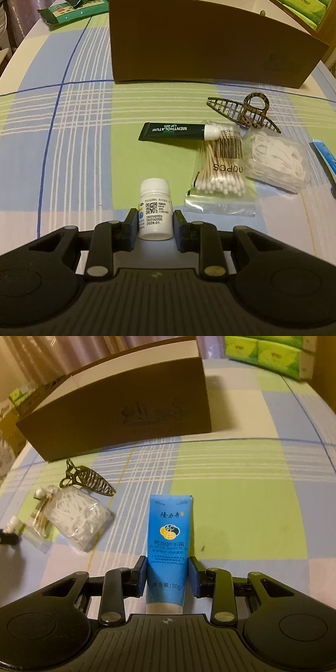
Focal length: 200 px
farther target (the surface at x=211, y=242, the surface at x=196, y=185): surface at x=196, y=185
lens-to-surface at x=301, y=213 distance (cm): 19.8
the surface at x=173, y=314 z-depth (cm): 4.3
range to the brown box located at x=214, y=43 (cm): 20.7
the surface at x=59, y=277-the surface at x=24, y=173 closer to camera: surface at x=59, y=277
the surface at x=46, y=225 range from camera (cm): 15.5
